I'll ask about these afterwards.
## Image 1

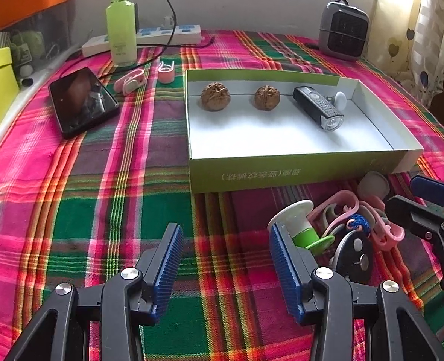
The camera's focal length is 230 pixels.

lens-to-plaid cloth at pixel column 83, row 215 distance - 15.4 cm
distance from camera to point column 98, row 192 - 16.8 cm
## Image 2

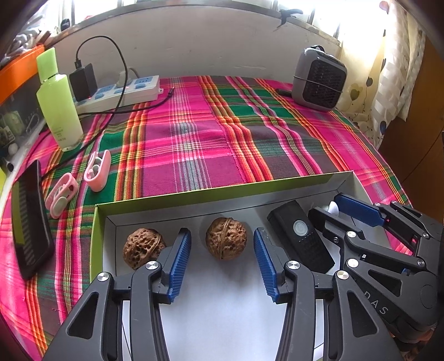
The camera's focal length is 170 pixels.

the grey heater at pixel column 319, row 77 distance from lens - 24.0 cm
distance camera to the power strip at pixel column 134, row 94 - 22.7 cm
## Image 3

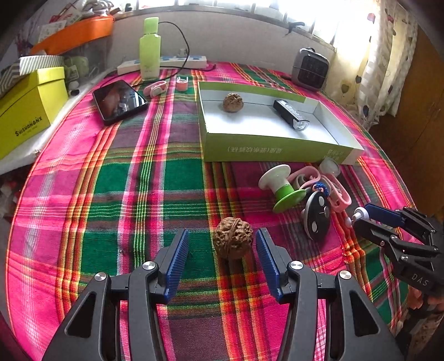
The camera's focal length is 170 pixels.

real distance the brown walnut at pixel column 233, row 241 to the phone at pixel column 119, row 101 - 26.9 cm
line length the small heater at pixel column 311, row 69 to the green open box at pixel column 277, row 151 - 43.2 cm
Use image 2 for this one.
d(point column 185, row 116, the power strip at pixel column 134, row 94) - 10.9 cm
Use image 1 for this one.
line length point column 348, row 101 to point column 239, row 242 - 26.5 cm
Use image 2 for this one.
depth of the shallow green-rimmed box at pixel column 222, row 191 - 11.7 cm
